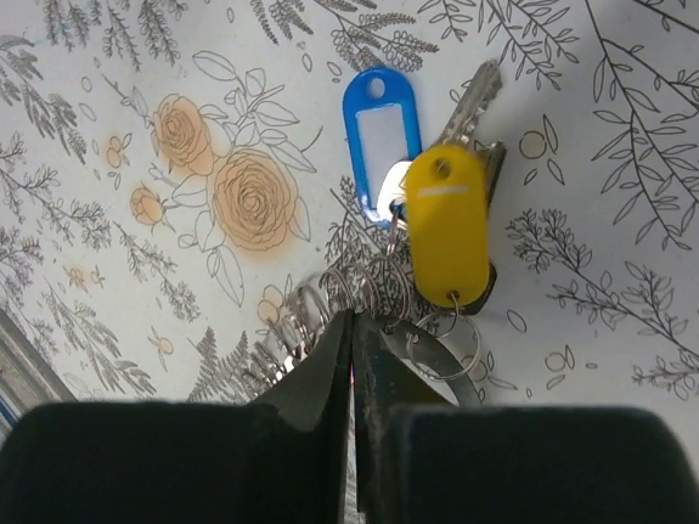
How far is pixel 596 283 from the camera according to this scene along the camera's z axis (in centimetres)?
13.1

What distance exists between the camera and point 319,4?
147 millimetres

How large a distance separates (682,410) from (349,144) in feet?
0.41

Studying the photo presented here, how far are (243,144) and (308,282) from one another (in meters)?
0.06

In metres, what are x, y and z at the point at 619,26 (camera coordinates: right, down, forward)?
(0.066, -0.057, 0.113)

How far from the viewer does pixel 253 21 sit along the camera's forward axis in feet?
0.52

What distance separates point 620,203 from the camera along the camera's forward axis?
0.404 ft

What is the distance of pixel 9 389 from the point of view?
1.012ft

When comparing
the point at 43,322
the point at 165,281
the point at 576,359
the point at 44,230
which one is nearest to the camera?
the point at 576,359

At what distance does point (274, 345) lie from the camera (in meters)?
0.19

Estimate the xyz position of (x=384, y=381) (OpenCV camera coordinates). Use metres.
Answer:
(0.007, 0.023, 0.090)

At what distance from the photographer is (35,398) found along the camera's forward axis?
0.966 feet

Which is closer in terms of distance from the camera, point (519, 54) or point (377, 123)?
point (519, 54)

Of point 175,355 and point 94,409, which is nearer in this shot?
point 94,409

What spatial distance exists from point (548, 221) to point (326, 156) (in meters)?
0.07

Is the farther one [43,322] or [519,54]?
[43,322]

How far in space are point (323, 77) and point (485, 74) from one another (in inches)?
2.03

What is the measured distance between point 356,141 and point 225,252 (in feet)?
0.24

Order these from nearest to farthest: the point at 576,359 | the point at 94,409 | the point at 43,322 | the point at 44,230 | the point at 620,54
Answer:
the point at 94,409
the point at 620,54
the point at 576,359
the point at 44,230
the point at 43,322

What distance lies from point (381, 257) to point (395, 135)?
40 millimetres

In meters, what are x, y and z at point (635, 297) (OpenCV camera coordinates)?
(0.078, 0.010, 0.127)

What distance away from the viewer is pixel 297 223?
17.1 cm

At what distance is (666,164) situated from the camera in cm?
11.6
